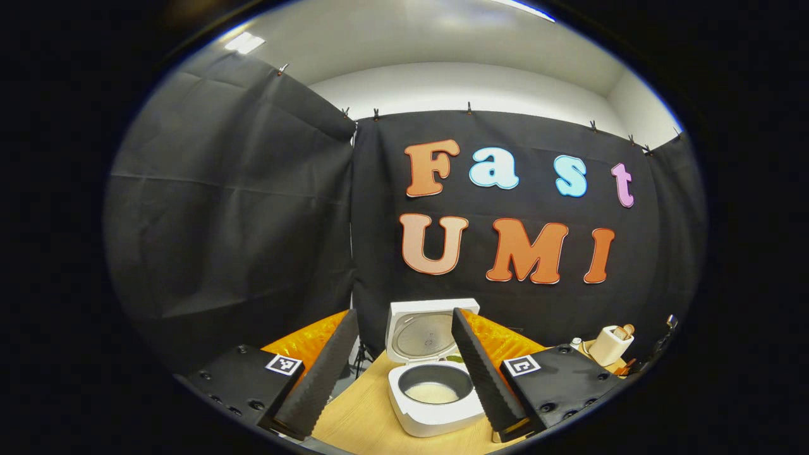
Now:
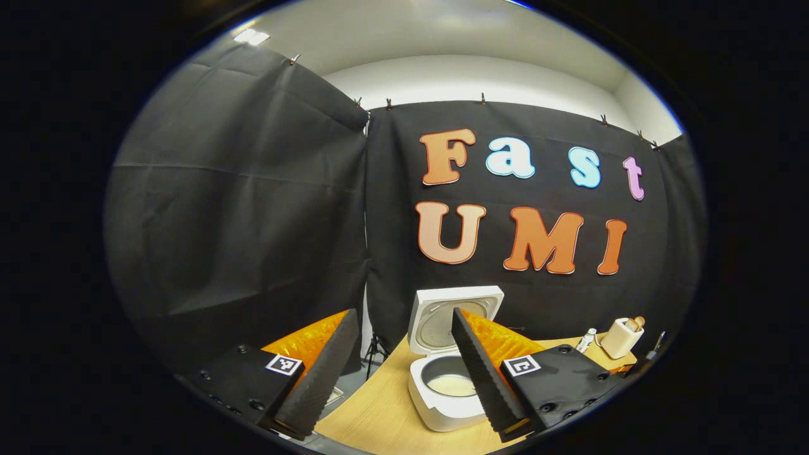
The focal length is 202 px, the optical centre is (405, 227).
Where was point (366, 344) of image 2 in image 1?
[354, 351]
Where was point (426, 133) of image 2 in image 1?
[411, 144]
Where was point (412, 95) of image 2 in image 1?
[399, 104]
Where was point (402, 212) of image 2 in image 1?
[386, 224]
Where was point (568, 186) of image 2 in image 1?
[553, 195]
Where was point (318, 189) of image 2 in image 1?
[303, 201]
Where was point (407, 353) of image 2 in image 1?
[387, 361]
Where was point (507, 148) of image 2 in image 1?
[491, 158]
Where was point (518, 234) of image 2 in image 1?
[501, 245]
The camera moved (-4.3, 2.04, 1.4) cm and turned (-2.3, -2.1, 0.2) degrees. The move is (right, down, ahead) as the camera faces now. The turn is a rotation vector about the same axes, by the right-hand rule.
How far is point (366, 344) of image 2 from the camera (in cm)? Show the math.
In image 1: (354, 351)
Lens distortion: too large to triangulate
Estimated depth ~ 112.0 cm
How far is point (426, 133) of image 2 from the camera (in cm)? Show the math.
In image 1: (411, 144)
Lens distortion: too large to triangulate
Estimated depth ~ 90.3 cm
